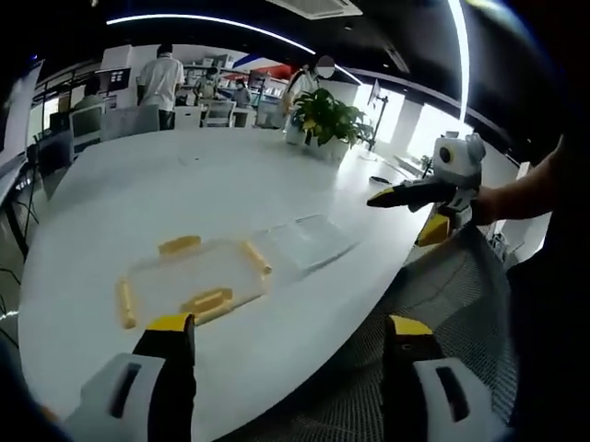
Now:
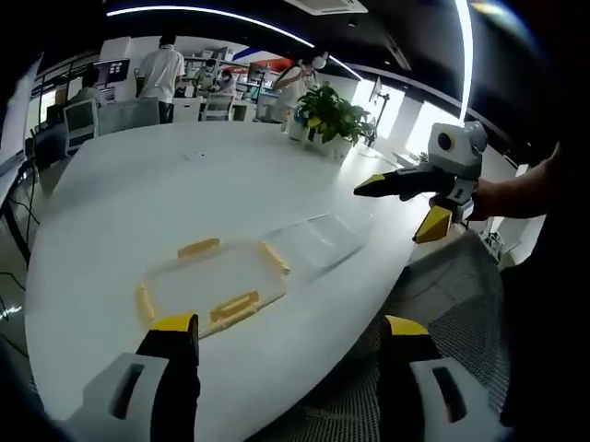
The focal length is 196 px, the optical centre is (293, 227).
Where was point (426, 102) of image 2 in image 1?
[426, 104]
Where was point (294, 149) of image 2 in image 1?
[291, 153]
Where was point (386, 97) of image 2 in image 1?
[385, 99]
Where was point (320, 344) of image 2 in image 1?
[298, 347]
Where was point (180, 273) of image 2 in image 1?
[161, 270]
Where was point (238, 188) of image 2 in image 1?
[228, 190]
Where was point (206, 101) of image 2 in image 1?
[207, 109]
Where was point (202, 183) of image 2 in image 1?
[193, 186]
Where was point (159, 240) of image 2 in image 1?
[146, 239]
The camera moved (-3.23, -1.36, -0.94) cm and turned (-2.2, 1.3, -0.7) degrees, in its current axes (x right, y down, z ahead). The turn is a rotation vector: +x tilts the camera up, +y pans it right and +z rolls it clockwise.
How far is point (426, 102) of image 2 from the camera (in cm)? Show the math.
In image 1: (426, 104)
Lens distortion: too large to triangulate
Depth by eye ≈ 316.6 cm
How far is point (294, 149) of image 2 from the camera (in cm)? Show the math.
In image 1: (291, 153)
Lens distortion: small
Without the rotation = (291, 153) rotated by (2.2, -1.3, 0.7) degrees = (287, 144)
Parallax in x = 287 - 294 = -7 px, too small to triangulate
Depth by eye ≈ 81.5 cm
